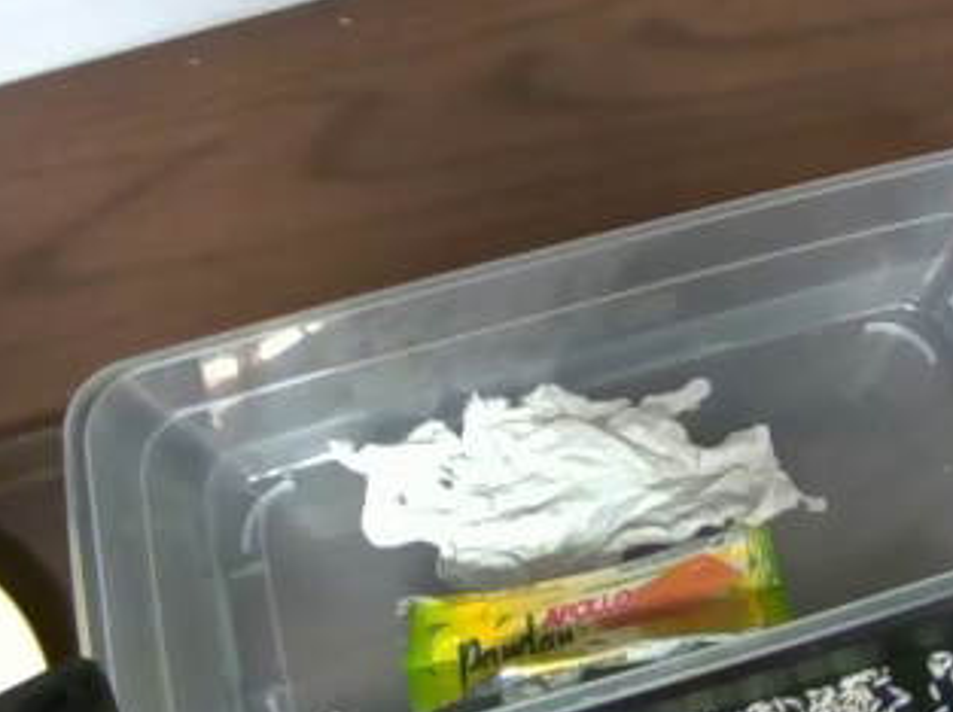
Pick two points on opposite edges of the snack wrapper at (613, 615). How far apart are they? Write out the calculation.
True size ~ 13.4 cm
Endpoints: (405, 659), (777, 581)
Size in the image = sqrt((777 - 405)**2 + (659 - 581)**2) = 380 px
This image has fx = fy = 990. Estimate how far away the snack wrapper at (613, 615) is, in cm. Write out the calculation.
Depth = focal length * true size / size in the image = 990 * 13.4 / 380 = 34.9 cm
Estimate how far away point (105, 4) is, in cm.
44.3
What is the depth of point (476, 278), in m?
0.314
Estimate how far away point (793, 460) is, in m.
0.389
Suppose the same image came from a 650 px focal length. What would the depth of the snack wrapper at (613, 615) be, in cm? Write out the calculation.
Depth = focal length * true size / size in the image = 650 * 13.4 / 380 = 22.9 cm
